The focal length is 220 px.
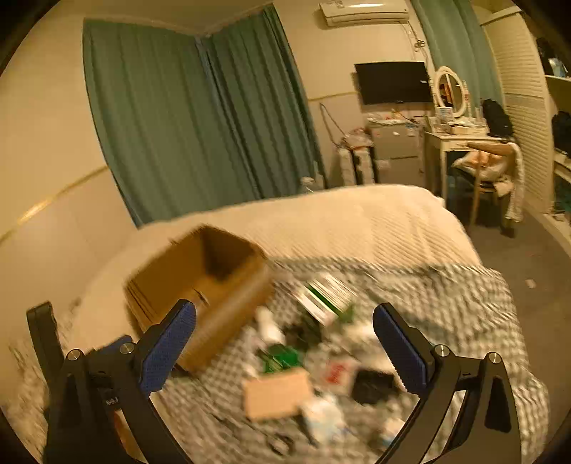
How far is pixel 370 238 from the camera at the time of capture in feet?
1.679

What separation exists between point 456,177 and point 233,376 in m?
2.118

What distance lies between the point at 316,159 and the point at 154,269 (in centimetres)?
209.5

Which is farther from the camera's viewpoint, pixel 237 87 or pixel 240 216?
pixel 237 87

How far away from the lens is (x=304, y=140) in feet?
7.091

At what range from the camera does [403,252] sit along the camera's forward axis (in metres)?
0.452

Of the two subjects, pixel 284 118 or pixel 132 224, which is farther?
pixel 284 118

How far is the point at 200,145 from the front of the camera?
5.771 feet

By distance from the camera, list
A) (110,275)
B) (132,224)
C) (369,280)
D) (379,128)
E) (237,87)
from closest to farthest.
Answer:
(369,280) → (110,275) → (132,224) → (379,128) → (237,87)

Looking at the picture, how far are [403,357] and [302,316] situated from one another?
14.64 inches

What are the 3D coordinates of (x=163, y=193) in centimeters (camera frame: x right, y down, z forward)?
(-83.8, -31.4, 132.8)

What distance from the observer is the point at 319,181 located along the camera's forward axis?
227.7 cm

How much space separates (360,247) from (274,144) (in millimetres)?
2093

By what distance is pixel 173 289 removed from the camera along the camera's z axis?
0.501m

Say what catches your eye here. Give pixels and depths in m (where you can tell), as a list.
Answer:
- brown card box [277,393]: 0.277 m
- chair [489,168]
- checked cloth [446,303]: 0.319 m
- round mirror [450,87]
- wall television [393,82]: 1.493 m
- cream quilted bedspread [357,221]: 0.561 m

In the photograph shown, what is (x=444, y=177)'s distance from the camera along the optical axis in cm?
150.6

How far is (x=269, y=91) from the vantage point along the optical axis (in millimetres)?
1947

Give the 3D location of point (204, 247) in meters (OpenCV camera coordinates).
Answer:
(-0.214, 0.024, 0.556)
